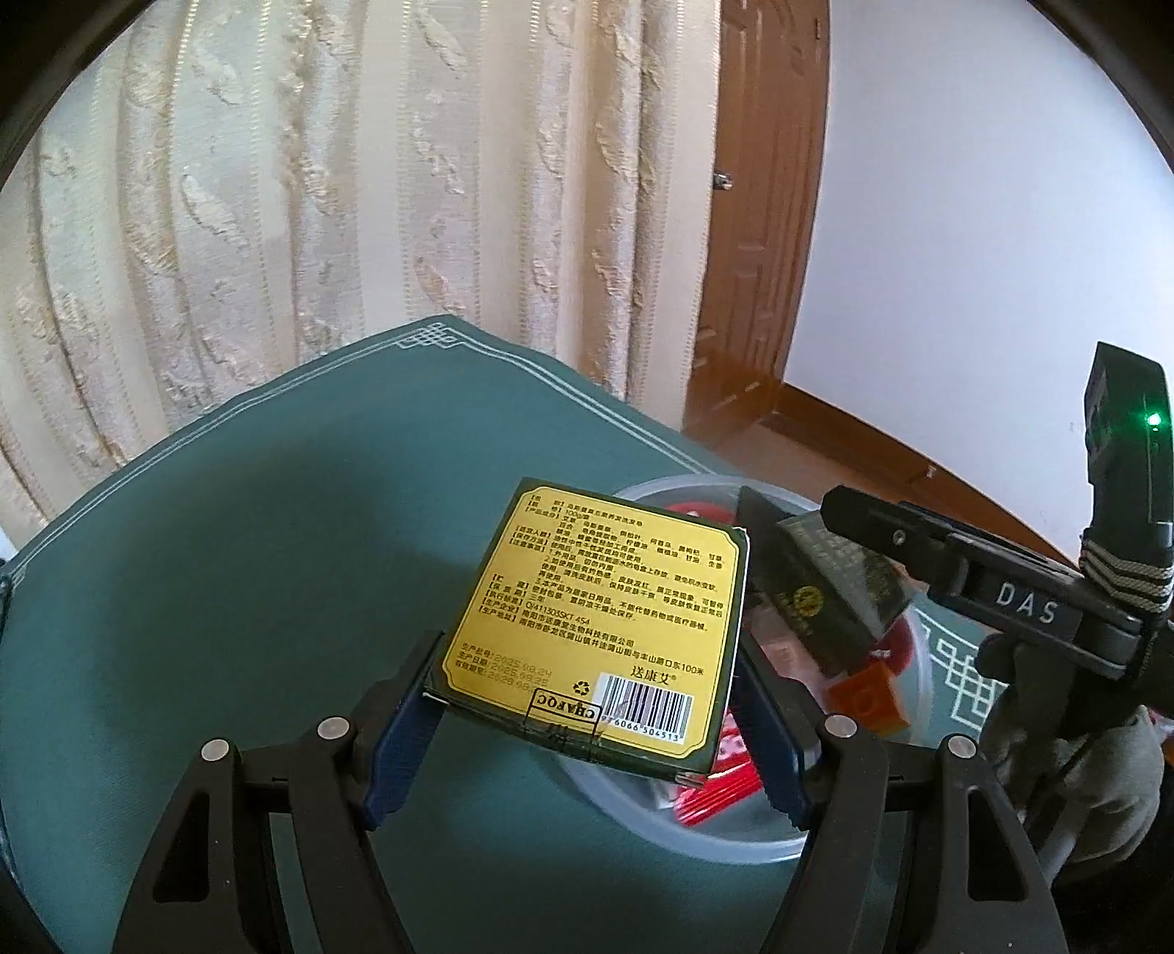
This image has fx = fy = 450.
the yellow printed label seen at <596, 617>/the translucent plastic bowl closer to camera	the yellow printed label
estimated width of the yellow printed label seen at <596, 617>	2.2 inches
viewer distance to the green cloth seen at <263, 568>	9.9 inches
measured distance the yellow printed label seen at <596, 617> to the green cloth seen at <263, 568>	10.8 inches
